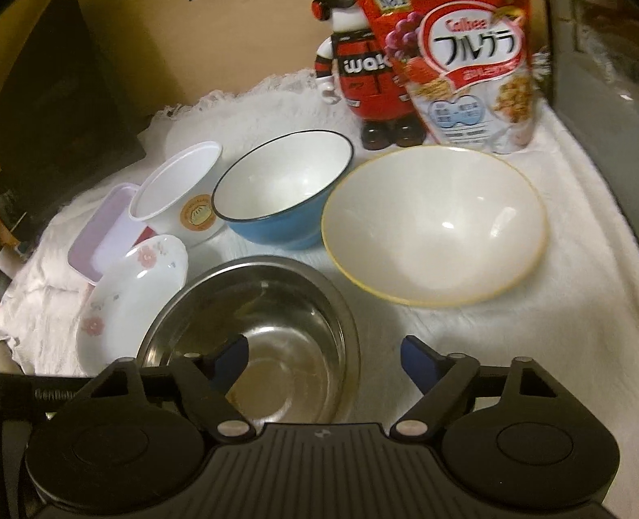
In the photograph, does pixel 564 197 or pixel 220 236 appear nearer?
pixel 564 197

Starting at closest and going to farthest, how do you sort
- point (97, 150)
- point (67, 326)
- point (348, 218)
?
1. point (348, 218)
2. point (67, 326)
3. point (97, 150)

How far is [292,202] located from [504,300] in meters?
0.23

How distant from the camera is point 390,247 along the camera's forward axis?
24.2cm

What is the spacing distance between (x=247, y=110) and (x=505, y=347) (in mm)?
459

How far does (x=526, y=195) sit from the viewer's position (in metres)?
0.16

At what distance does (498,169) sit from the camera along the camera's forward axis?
0.19 metres

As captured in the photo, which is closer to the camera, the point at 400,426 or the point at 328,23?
the point at 400,426

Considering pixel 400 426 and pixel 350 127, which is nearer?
pixel 400 426

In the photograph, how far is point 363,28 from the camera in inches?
9.59

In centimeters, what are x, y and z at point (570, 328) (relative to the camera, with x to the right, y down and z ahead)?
(17.5, 4.6, 15.1)

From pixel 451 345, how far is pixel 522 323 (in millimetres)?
55

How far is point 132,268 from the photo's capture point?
1.096ft

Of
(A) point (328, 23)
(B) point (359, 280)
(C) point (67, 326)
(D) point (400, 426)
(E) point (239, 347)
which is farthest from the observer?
(C) point (67, 326)

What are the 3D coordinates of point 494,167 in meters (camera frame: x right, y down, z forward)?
(0.131, -0.070, 0.191)

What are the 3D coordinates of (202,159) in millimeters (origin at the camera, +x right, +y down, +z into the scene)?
(-160, -137, 374)

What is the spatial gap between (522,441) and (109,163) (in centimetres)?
65.7

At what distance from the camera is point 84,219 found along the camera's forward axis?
1.580ft

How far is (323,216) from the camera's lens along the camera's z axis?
204 mm

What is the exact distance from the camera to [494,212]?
0.647 feet

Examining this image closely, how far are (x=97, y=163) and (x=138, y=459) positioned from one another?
2.104 feet

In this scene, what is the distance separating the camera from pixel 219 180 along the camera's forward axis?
0.950ft

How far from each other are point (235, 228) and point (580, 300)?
282 mm
